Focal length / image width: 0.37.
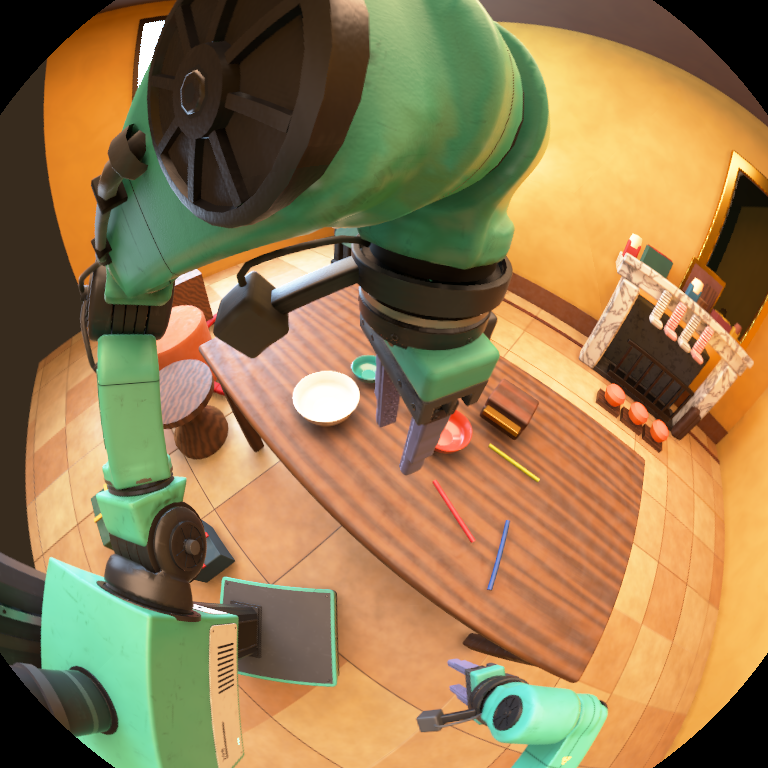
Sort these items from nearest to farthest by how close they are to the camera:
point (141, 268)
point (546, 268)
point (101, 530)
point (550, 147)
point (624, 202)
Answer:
point (141, 268), point (101, 530), point (624, 202), point (550, 147), point (546, 268)

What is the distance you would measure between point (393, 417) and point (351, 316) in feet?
3.018

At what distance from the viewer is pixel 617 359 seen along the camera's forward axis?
2312 mm

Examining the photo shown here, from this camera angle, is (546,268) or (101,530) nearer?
(101,530)

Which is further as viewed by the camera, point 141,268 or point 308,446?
point 308,446

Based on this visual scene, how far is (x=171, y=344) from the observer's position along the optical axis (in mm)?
1291

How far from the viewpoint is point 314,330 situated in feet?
3.377

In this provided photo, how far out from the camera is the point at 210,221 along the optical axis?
30 millimetres

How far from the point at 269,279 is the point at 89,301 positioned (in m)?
3.033

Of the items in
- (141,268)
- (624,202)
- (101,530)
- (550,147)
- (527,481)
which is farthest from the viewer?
(550,147)

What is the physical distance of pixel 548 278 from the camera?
9.045 ft

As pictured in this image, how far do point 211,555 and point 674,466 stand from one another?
343.7 centimetres

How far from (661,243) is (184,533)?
3624 millimetres

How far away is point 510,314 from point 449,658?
2.959 m

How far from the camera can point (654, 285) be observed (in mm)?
1492

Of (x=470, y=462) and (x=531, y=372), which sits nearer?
(x=470, y=462)

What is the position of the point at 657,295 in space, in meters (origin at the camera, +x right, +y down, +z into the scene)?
(2.320, -0.751, 1.507)

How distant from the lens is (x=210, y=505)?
116.3 cm

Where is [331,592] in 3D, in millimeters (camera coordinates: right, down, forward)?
(-188, 746, 808)

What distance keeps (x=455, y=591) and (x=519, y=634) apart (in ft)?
0.652

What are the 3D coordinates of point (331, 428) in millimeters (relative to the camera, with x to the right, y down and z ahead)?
(-141, 119, 743)

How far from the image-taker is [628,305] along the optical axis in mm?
1736

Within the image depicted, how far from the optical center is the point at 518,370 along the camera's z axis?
39.13 inches
